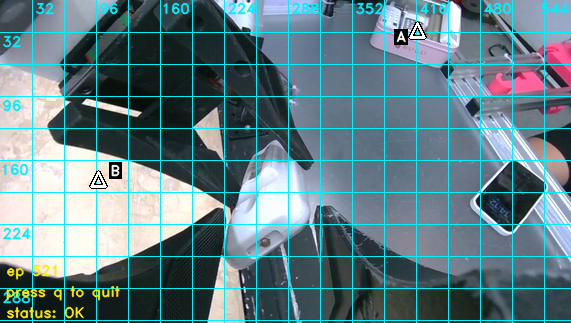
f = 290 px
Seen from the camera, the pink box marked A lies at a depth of 679 mm.
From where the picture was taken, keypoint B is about 439 mm away.
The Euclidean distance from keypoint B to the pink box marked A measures 726 mm.
